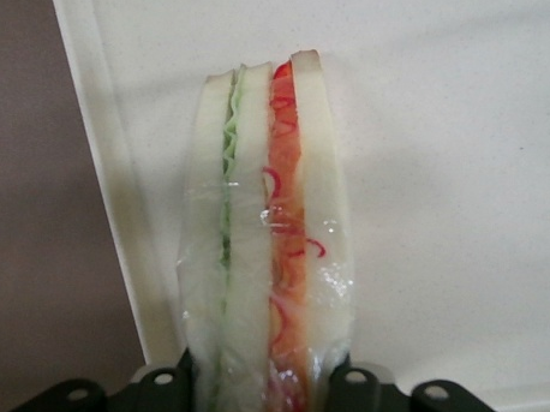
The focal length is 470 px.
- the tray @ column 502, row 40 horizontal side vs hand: right
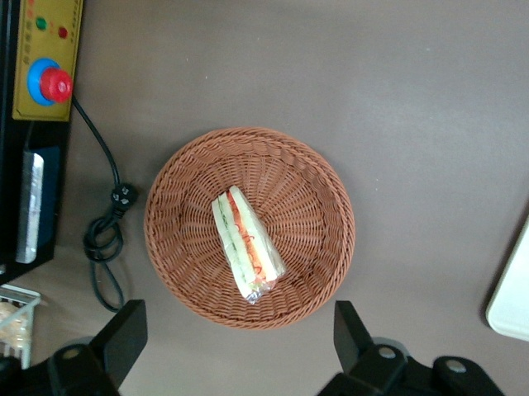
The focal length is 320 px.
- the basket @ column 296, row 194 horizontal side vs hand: right
